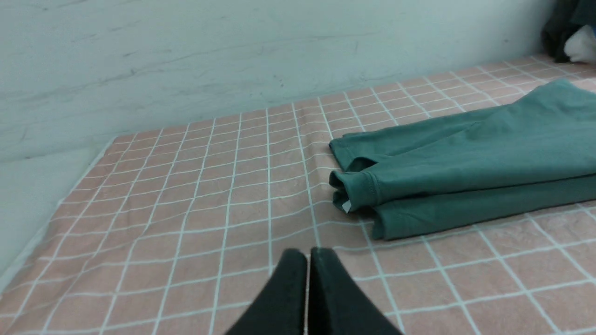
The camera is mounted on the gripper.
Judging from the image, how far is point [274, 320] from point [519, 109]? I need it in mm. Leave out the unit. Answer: 515
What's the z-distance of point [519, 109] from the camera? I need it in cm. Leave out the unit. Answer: 50.6
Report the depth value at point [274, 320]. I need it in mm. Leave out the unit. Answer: 78
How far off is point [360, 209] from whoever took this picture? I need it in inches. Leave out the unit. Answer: 17.1
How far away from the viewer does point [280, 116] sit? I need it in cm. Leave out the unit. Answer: 72.8
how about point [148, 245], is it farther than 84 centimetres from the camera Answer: No.
